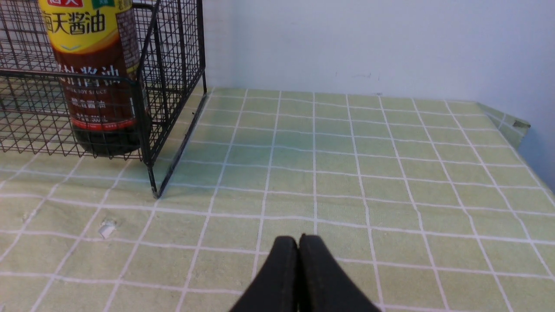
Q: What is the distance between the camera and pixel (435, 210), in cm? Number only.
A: 37.8
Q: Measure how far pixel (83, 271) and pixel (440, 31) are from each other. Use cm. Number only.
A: 49.8
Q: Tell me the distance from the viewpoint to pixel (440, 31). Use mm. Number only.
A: 528
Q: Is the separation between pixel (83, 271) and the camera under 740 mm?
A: Yes
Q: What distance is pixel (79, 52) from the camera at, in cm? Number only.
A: 30.1
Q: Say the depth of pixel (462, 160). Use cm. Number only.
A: 45.2
